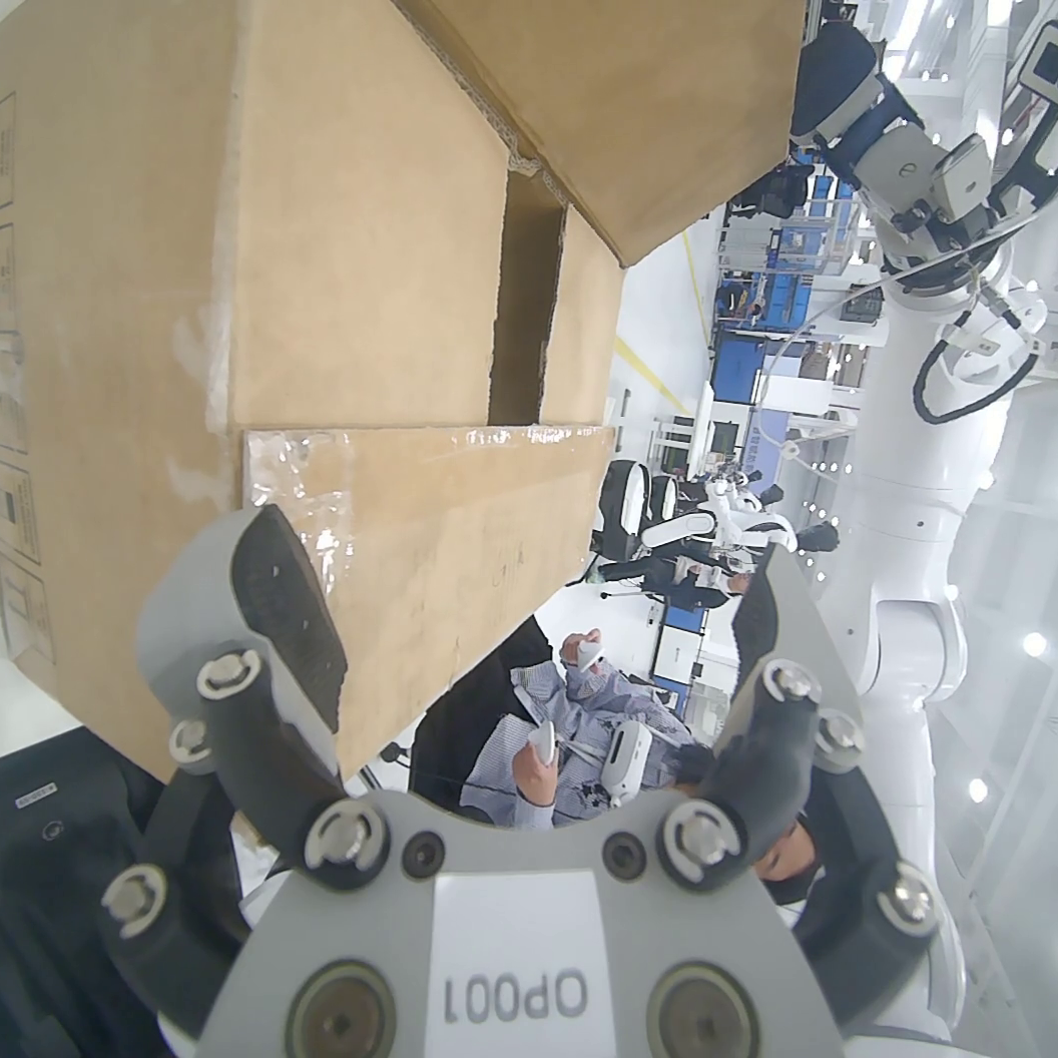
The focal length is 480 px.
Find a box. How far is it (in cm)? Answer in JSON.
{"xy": [231, 218], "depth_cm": 9.9}
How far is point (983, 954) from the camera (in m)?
4.847
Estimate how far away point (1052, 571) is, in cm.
469.7
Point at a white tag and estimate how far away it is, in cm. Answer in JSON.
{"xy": [516, 953], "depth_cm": 5.4}
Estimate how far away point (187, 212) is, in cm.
10.1
